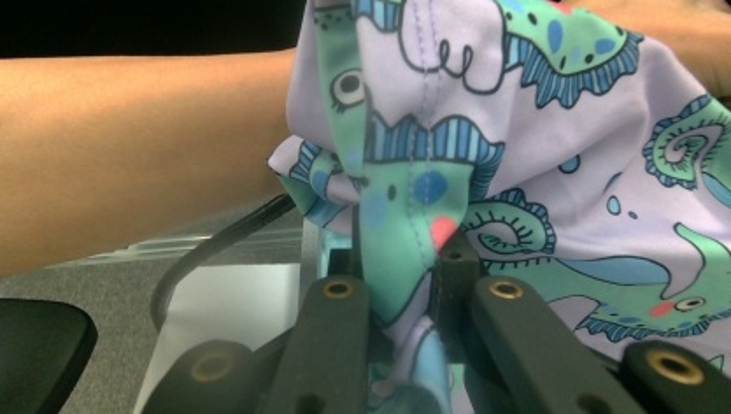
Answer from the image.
the spot at 503,46 range from camera: 0.089 m.
proximity winner the spot at 81,321 vs the spot at 463,269: The spot at 463,269.
the spot at 502,288 camera range: 0.076 m.
viewer distance to the spot at 128,97: 0.151 m.
the spot at 234,74 depth (from camera): 0.160 m.
the spot at 393,176 observed depth: 0.079 m.
